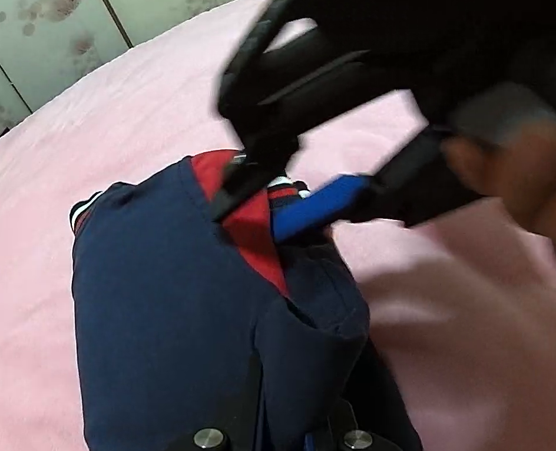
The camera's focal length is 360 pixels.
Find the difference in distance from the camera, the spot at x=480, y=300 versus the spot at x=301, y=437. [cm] 8.6
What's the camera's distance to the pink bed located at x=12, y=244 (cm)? 39.0
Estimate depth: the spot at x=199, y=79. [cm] 55.2
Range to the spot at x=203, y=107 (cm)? 44.9
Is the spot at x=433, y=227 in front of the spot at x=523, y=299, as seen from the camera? nope
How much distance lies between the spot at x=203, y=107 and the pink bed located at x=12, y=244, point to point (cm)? 30.9
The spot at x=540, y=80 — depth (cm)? 6.3
